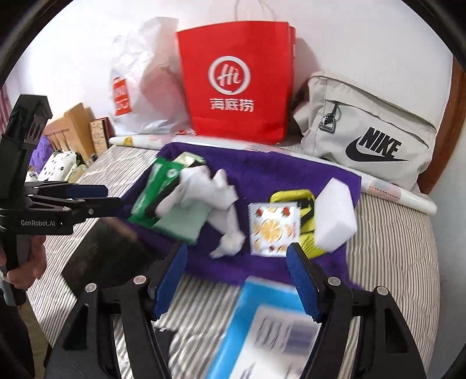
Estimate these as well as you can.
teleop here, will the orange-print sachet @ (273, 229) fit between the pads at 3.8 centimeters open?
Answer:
no
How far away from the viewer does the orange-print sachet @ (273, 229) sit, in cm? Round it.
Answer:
21 centimeters
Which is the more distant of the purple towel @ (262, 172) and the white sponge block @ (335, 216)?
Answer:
the purple towel
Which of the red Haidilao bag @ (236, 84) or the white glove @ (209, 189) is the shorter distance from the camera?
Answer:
the white glove
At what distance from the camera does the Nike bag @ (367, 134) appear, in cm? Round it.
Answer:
25 centimeters
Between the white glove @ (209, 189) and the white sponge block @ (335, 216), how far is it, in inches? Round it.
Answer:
6 inches
